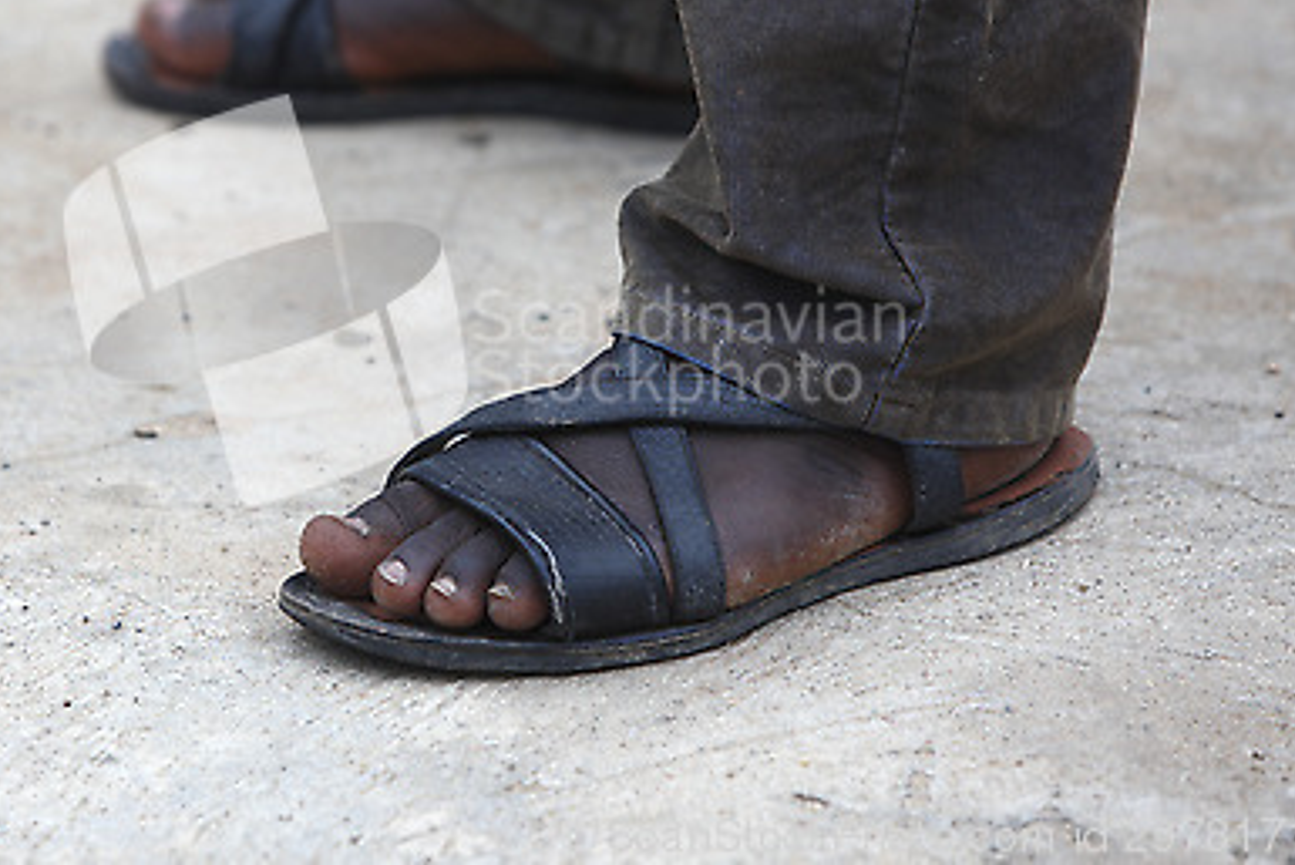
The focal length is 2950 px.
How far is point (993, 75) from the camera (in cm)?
96.4
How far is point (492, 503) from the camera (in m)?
0.970
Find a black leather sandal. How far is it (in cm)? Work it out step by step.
Pixel: (623, 560)
Edge pixels: (287, 580), (1094, 479)
Size in pixels = √((1094 − 287)² + (580 − 479)²) = 813 px
True size ≈ 27.0 cm
Distance = focal length × true size / size in pixels = 2950 × 27.0 / 813 = 98.0 cm
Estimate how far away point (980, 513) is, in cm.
102.5
